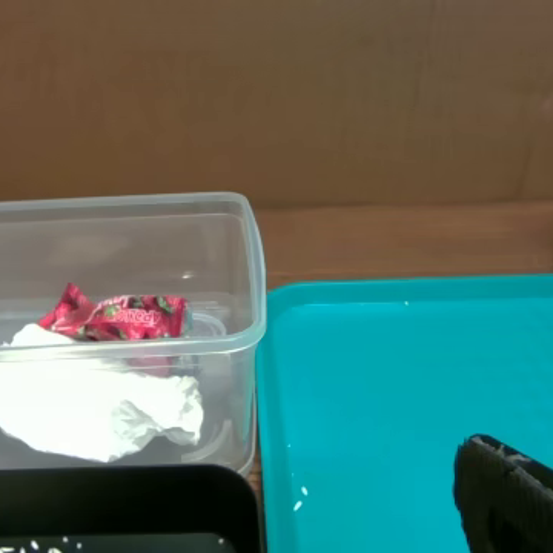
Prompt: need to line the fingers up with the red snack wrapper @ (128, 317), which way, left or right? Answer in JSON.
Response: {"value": "left"}

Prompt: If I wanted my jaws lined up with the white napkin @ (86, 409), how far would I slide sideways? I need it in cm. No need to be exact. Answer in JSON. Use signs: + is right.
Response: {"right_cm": -8}

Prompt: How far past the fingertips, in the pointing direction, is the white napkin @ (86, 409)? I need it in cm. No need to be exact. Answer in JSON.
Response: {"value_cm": 15}

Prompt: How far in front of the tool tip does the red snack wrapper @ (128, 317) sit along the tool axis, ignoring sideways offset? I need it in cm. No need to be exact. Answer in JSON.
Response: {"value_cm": 22}

